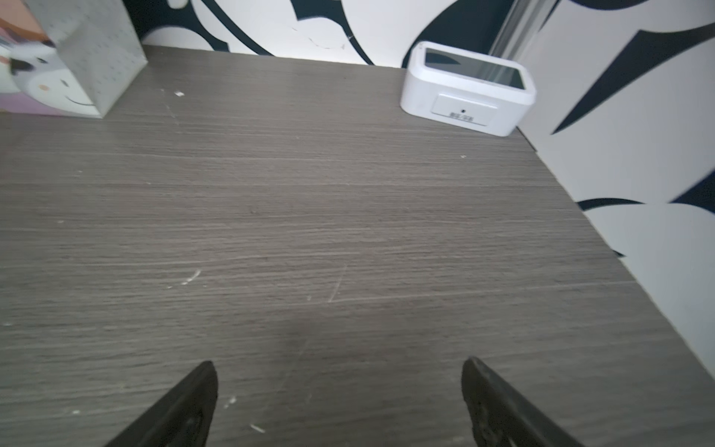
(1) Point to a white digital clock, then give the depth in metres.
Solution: x=468, y=88, 0.265 meters
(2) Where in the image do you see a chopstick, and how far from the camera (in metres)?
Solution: I can't see the chopstick here.
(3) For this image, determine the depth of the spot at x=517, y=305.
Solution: 0.172 meters.
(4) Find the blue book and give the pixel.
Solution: There isn't a blue book in this view.
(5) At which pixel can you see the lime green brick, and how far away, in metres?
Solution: I can't answer that: there isn't a lime green brick in the photo.
